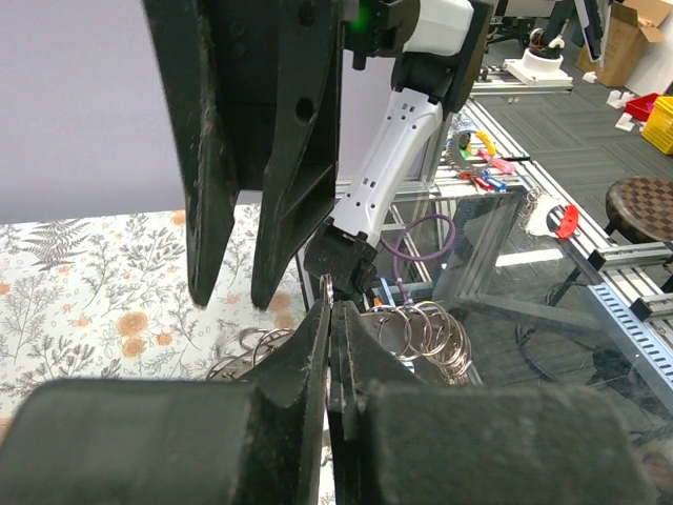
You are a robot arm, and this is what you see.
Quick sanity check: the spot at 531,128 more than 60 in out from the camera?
Yes
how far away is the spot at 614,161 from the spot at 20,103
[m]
3.181 m
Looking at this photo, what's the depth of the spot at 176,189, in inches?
30.2 in
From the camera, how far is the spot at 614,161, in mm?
2724 mm
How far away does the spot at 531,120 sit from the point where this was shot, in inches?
120.9 in
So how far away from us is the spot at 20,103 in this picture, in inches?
23.9 in
